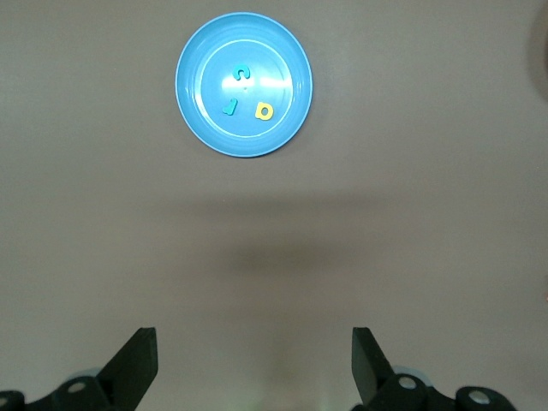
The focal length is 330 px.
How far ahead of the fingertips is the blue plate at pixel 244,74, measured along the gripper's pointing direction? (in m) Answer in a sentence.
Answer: Along the tool axis, the blue plate at pixel 244,74 sits beyond the tool tip by 0.346 m.
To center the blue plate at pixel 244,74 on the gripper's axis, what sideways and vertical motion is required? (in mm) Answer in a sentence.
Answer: Aligning the claw with the blue plate at pixel 244,74 in the end effector's frame takes 38 mm left and 231 mm up.
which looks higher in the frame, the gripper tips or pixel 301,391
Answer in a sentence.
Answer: The gripper tips are higher in the frame.
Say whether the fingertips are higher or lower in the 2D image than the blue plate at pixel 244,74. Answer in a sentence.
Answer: The fingertips are lower in the 2D image.
